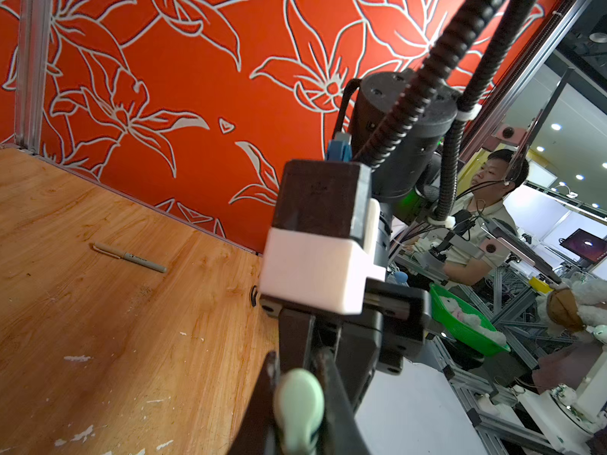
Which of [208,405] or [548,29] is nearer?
[208,405]

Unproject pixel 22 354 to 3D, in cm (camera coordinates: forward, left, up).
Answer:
(30.9, 35.2, -14.8)

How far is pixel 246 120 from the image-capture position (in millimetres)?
644

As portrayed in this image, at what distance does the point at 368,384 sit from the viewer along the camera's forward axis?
0.135 meters

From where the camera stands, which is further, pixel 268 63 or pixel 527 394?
pixel 527 394

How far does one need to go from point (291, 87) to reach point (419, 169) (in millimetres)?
550

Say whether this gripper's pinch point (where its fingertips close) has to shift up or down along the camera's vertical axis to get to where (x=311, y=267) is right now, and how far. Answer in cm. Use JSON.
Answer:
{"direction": "up", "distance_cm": 3.6}

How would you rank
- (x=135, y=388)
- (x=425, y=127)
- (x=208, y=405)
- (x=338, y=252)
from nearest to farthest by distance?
(x=338, y=252) → (x=425, y=127) → (x=135, y=388) → (x=208, y=405)

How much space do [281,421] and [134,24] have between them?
76.8 centimetres

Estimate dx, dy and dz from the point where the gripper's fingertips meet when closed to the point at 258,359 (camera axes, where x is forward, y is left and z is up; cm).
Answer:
(38.0, 7.9, -17.9)

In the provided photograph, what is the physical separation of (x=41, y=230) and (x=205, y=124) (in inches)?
15.45

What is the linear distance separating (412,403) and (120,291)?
63.6 cm

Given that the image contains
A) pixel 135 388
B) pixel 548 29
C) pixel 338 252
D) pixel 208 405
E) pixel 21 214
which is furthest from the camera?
pixel 548 29

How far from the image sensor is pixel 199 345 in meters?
0.436

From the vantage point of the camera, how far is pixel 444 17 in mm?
573

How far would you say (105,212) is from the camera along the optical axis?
55.6 centimetres

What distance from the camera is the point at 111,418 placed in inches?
12.13

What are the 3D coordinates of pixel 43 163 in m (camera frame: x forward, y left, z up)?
(0.573, 0.617, 0.141)

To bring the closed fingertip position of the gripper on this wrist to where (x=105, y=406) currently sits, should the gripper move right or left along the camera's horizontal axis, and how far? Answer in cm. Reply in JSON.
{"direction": "left", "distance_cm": 24.2}

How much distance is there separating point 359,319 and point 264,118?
0.609 meters

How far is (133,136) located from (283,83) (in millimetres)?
413

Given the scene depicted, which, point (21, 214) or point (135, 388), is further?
point (21, 214)

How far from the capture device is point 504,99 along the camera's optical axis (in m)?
0.630

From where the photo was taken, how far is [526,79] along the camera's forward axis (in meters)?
0.611

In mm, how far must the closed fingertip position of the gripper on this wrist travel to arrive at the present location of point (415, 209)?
188

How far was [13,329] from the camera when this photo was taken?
32.1cm

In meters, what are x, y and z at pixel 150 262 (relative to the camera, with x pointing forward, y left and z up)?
(0.502, 0.310, -0.065)
